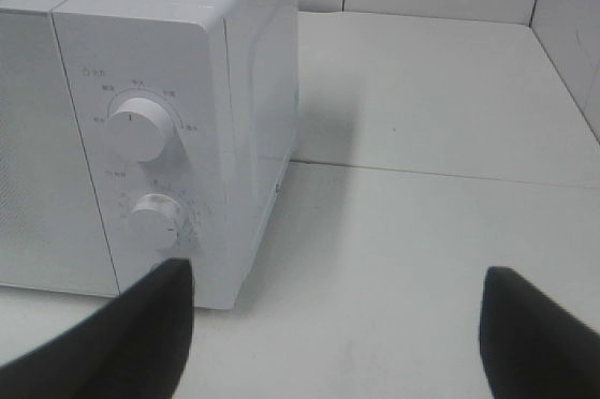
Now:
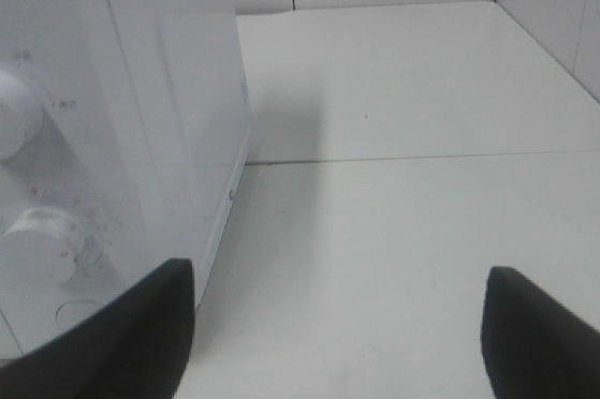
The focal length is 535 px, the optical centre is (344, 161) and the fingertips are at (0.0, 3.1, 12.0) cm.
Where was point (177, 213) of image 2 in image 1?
[243, 205]
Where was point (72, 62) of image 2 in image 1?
[200, 101]
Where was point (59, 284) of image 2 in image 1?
[157, 249]
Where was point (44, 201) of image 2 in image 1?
[161, 190]
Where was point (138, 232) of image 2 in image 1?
[220, 218]
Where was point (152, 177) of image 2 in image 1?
[233, 179]
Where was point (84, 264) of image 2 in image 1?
[179, 237]
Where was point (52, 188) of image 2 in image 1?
[168, 181]
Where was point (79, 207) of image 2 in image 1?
[184, 196]
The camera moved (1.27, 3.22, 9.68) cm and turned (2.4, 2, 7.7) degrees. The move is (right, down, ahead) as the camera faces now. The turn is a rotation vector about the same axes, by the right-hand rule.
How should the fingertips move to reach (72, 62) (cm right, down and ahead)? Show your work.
Match in image 1: (200, 101)
Lens distortion: small
With the camera's turn undone = (200, 101) rotated by (-2.4, -2, -7.7) degrees = (175, 144)
Shift in x = 175 - 72 = 103 px
Pixels from centre = 175 - 344 = -169 px
Depth = (focal length * move right - pixels from centre * move ahead) / shift = (535 * 1.27 - (-169) * 9.68) / 103 = (679.45 - (-1635.92)) / 103 = 2315.37 / 103 = 22.5 cm
Right of the camera: about -11.3 cm
Down from the camera: about -4.1 cm
From the fingertips = (right, down, depth) - fingertips = (-11.3, -4.1, 22.5) - (0.0, 3.1, 12.0) = (-11.3, -7.2, 10.5) cm
Between the fingers? no
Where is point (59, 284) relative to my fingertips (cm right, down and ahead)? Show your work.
Match in image 1: (157, 249)
Lens distortion: small
With the camera's turn undone = (157, 249) rotated by (-2.4, -2, -7.7) degrees = (149, 300)
Shift in x = 149 - 59 = 90 px
Pixels from centre = 149 - 344 = -195 px
Depth = (focal length * move right - pixels from centre * move ahead) / shift = (535 * 1.27 - (-195) * 9.68) / 90 = (679.45 - (-1887.6)) / 90 = 2567.05 / 90 = 28.5 cm
Right of the camera: about -14.9 cm
Down from the camera: about 6.5 cm
From the fingertips = (right, down, depth) - fingertips = (-14.9, 6.5, 28.5) - (0.0, 3.1, 12.0) = (-14.9, 3.4, 16.5) cm
Between the fingers? no
